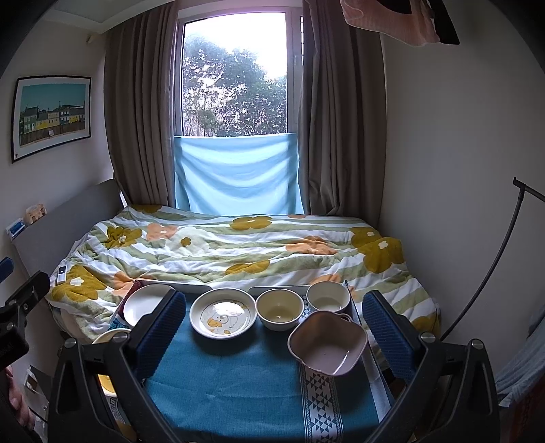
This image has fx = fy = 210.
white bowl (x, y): column 328, row 296
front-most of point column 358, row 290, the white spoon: Not in this picture.
